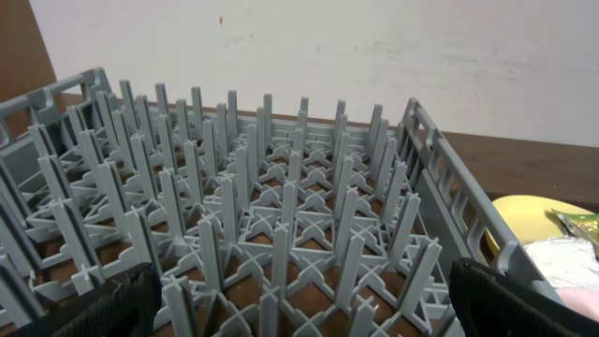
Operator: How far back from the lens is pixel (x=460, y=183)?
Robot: Around 27.7 centimeters.
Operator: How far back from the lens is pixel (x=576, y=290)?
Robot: Around 24.2 centimeters.
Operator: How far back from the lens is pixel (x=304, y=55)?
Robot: Around 55.1 centimeters.
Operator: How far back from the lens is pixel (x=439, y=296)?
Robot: Around 27.2 centimeters.
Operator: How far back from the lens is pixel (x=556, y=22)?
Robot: Around 50.0 centimeters.
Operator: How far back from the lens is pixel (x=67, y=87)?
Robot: Around 39.8 centimeters.
